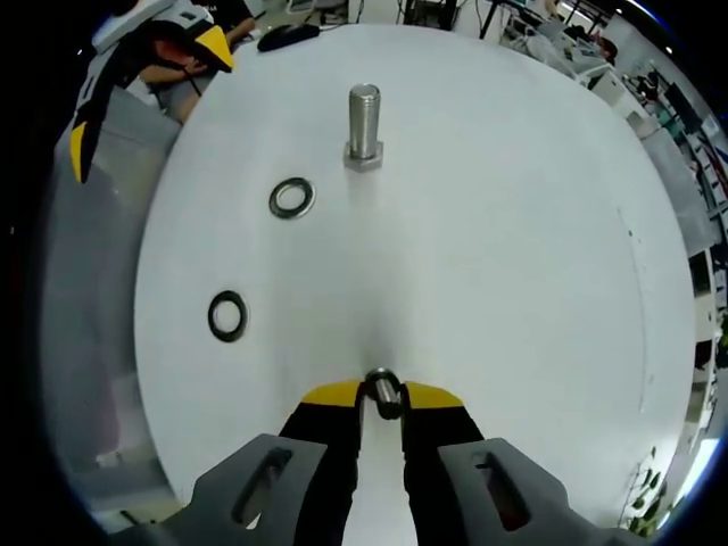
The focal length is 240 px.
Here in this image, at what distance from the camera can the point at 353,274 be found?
15.4cm

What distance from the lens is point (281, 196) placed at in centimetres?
16.6

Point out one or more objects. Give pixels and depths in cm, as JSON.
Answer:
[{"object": "small bolt", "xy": [383, 390], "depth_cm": 12.4}, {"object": "washer", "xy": [229, 315], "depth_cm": 14.4}, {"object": "large bolt", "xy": [362, 124], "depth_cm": 13.3}]

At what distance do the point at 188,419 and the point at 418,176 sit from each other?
0.267 m

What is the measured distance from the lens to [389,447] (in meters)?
0.129

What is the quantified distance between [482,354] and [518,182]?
155 millimetres

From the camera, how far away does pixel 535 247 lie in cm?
16.5

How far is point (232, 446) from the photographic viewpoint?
0.401 ft

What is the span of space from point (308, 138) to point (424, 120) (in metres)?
0.110

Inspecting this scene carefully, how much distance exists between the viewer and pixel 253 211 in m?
0.163

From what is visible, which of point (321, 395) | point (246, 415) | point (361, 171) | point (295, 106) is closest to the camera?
point (321, 395)

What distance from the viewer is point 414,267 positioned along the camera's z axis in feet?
0.515

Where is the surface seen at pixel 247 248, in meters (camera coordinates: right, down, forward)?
(-0.090, -0.021, 0.156)

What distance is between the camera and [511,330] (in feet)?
0.491

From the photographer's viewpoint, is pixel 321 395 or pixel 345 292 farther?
pixel 345 292

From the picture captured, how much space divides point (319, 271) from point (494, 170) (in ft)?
0.566

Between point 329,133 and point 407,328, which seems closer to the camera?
point 407,328

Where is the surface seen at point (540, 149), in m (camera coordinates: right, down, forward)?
(0.191, -0.146, 0.196)
